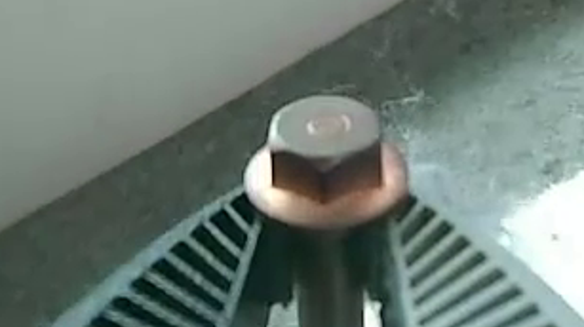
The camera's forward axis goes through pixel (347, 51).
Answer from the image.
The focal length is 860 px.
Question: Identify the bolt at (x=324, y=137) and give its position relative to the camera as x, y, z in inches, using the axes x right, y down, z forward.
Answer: (-0.1, 0.5, 4.7)

